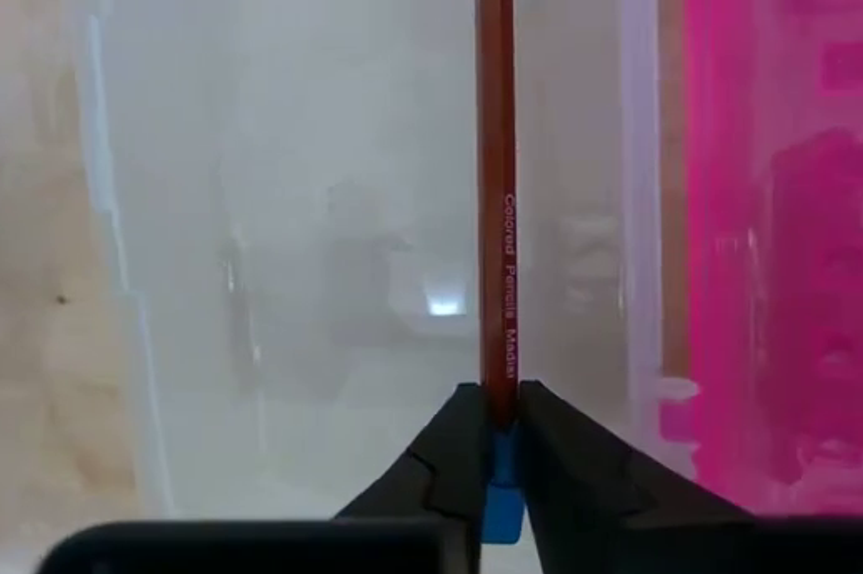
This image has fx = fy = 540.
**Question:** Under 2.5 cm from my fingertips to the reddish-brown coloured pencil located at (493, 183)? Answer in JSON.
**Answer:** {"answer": false}

